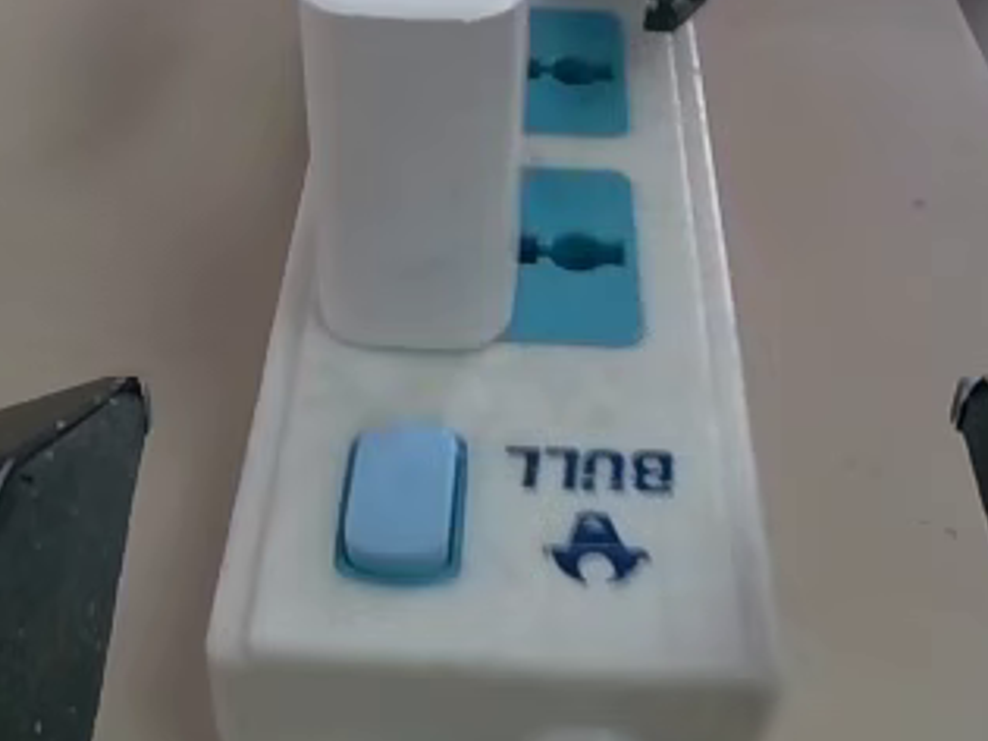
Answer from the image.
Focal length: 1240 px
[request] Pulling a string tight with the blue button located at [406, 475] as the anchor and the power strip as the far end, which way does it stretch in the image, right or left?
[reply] right
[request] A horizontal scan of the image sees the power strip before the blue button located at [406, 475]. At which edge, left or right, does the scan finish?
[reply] left
